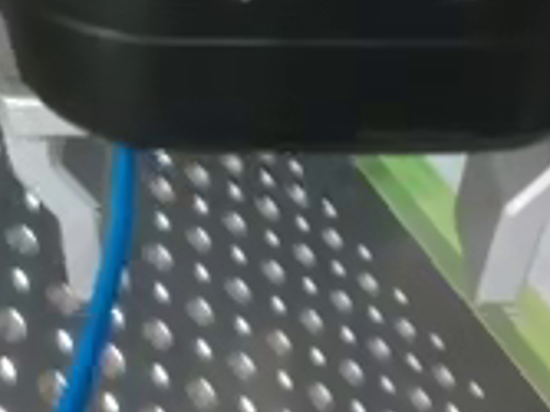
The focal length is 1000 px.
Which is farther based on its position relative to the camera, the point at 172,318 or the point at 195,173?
the point at 195,173

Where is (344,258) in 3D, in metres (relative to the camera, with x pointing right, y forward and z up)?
(0.024, 0.351, -0.018)

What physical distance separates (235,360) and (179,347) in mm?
20

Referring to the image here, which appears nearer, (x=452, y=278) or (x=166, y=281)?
(x=166, y=281)

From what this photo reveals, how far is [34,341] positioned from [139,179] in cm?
7.9

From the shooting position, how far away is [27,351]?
24.4 centimetres

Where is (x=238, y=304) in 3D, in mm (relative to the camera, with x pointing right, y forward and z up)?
(-11, 303, -30)

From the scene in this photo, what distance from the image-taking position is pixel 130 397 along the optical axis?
0.837 ft

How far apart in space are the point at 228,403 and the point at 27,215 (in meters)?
0.076

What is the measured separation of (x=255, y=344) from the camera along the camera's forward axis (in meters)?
0.297

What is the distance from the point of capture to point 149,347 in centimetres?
27.0

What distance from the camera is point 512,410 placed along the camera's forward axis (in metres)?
0.357

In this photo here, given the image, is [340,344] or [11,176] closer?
[11,176]

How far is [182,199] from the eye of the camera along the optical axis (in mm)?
317

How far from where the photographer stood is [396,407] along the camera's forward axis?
1.048ft

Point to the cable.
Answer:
(80, 370)

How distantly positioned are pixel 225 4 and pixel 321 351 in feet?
0.798

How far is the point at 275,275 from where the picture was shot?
1.069 feet
